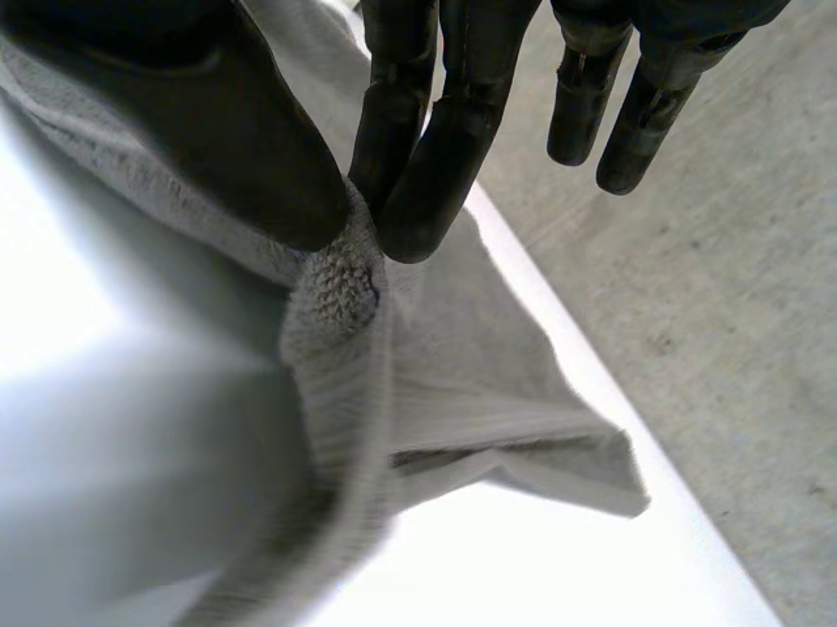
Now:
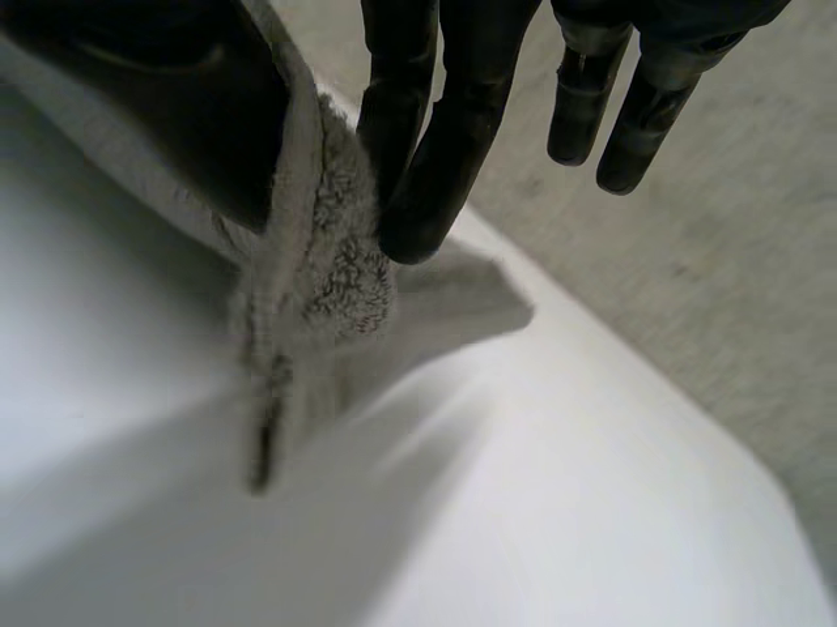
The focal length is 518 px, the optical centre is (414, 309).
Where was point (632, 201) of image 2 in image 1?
[774, 395]
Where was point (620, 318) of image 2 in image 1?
[728, 515]
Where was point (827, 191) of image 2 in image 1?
out of view
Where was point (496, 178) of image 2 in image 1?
[626, 324]
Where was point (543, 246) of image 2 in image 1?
[659, 409]
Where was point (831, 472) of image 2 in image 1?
out of view
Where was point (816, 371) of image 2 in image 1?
out of view
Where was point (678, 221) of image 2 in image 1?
[826, 434]
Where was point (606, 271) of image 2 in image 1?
[724, 459]
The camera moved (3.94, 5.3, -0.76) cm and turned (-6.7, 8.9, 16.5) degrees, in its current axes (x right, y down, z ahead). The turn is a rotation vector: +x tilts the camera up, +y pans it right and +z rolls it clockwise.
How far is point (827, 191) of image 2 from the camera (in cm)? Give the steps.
In image 1: out of view, so can't triangulate
Depth by eye ≈ 52.3 cm
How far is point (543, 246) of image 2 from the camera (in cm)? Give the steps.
In image 1: (659, 409)
Lens distortion: small
Without the rotation = (659, 409) rotated by (6.7, -8.9, -16.5) degrees = (574, 287)
Shift in y = 287 − 246 = 41 px
Pixels from centre = 287 − 309 = -22 px
Depth = (focal length × move down − pixels from centre × move ahead) ÷ shift = (518 × 5.3 − (-22) × (-0.76)) ÷ 41 = (2745.4 − 16.72) ÷ 41 = 2728.68 ÷ 41 = 66.6 cm
